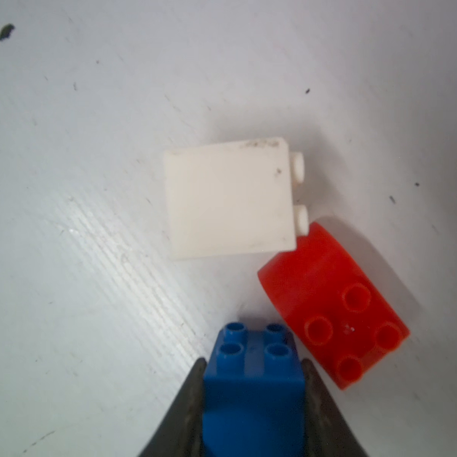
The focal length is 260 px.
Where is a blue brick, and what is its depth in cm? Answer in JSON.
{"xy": [252, 391], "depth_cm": 7.4}
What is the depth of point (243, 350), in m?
0.08
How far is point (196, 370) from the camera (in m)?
0.09
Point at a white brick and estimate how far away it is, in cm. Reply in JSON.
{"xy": [228, 198], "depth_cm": 8.1}
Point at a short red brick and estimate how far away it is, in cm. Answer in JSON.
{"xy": [333, 305], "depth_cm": 9.0}
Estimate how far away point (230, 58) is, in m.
0.10
